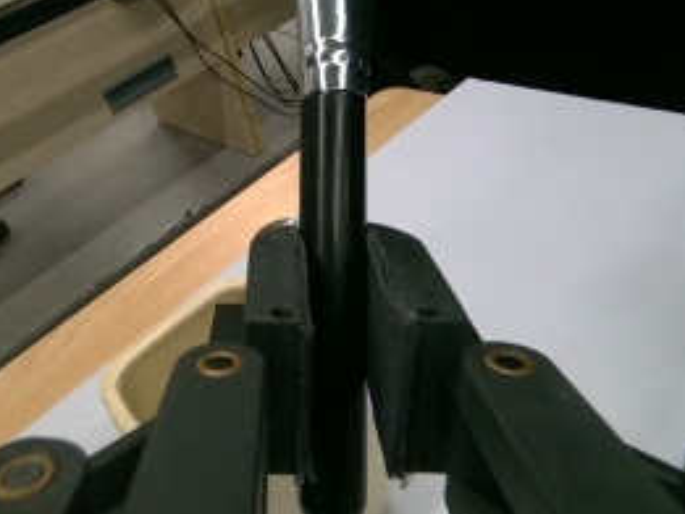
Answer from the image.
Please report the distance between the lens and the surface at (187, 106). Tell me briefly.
Around 181.5 centimetres.

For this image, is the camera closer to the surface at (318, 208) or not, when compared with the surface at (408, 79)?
Yes

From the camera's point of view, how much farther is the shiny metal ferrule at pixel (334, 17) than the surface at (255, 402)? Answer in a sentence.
That's about 3.9 centimetres.

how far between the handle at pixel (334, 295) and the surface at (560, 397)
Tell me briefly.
Approximately 4.1 centimetres.

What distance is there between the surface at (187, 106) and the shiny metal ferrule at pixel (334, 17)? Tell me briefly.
Somewhere around 184.4 centimetres.

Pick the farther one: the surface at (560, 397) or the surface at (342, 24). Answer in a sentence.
That's the surface at (342, 24).

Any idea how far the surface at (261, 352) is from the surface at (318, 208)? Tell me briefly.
Approximately 3.2 centimetres.

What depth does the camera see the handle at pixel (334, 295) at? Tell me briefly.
Estimated at 9.8 centimetres.

